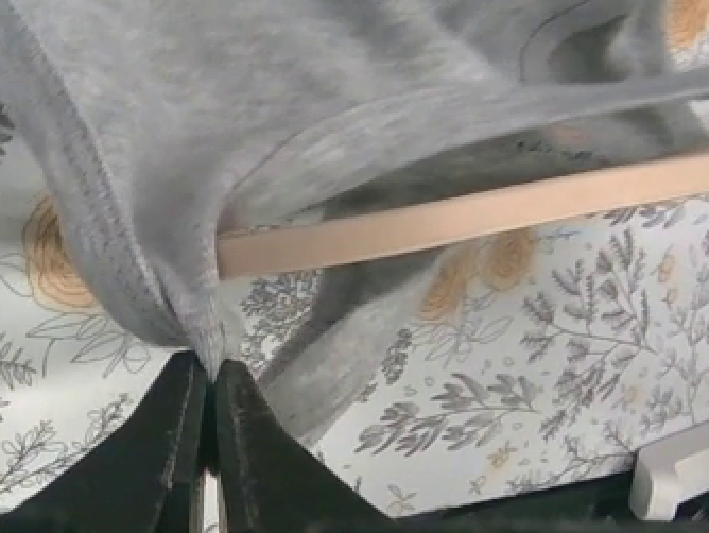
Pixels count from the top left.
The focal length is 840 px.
point [238, 415] distance from lens	11.1 cm.
point [686, 249] distance from lens	44.8 cm.
point [544, 321] distance from lens	38.8 cm.
point [650, 393] distance from lens	46.6 cm.
